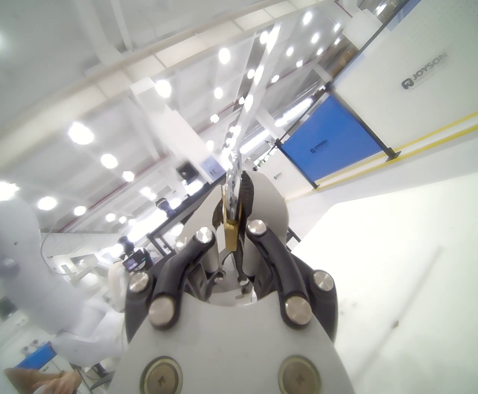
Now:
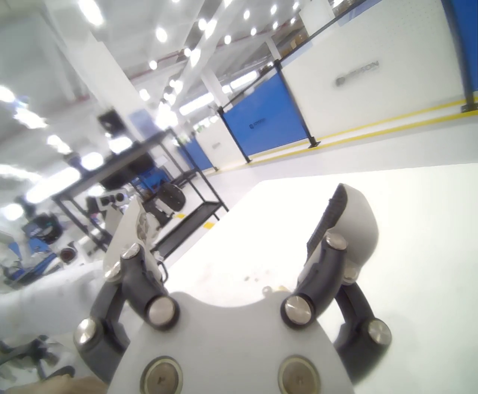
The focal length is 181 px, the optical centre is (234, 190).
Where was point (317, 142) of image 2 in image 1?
[396, 153]
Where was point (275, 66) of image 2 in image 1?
[327, 89]
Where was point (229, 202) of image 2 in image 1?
[299, 232]
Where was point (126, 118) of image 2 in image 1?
[198, 166]
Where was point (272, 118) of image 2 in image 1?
[334, 139]
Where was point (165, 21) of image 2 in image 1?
[220, 81]
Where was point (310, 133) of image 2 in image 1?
[385, 144]
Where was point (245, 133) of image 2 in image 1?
[307, 158]
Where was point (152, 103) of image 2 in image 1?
[217, 149]
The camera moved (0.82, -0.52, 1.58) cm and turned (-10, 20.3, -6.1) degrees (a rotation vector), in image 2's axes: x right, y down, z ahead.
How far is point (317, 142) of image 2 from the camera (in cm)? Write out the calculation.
Match in image 1: (396, 153)
Lens distortion: too large to triangulate
Depth by eye ≈ 247.9 cm
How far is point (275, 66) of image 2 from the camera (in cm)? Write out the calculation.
Match in image 1: (327, 89)
Lens distortion: small
Corrected for the turn = (327, 89) rotated by (10, -20.3, 6.1) degrees = (273, 66)
Parallax in x = 273 − 275 = -2 px, too small to triangulate
Depth by eye ≈ 217.5 cm
